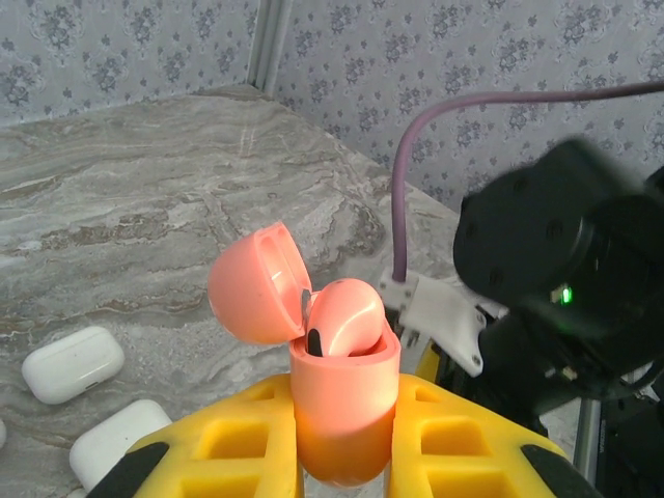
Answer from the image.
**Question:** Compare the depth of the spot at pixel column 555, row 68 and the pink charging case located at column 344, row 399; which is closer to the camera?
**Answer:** The pink charging case located at column 344, row 399, I think.

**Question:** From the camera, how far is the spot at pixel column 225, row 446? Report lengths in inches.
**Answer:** About 2.8 in.

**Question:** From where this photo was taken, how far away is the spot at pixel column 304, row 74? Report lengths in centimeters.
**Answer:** Around 78.2 cm.

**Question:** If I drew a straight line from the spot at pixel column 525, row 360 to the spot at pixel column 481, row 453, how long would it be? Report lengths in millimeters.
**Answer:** Somewhere around 166 mm.

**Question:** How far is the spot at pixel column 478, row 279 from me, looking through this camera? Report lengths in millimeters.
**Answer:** Roughly 164 mm from the viewpoint.

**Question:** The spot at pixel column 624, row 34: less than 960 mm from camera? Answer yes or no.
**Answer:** Yes

